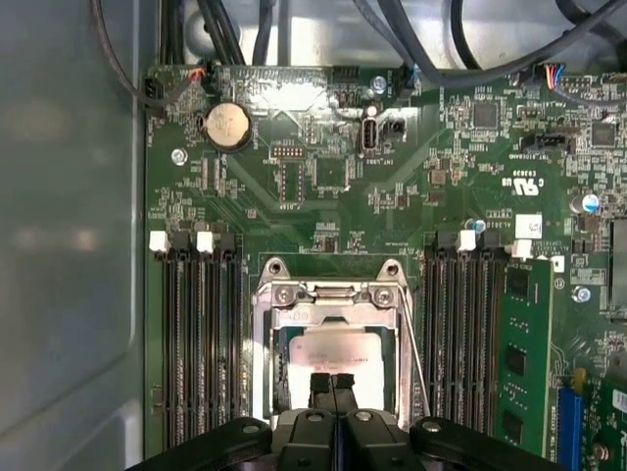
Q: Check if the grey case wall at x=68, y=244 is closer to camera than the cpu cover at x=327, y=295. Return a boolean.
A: True
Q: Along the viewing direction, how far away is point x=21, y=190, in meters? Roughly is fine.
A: 0.11
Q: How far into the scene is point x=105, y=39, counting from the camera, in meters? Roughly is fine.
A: 0.14
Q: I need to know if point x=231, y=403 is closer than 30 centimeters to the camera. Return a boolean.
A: True
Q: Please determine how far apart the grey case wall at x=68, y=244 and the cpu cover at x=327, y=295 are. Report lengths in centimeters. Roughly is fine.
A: 11
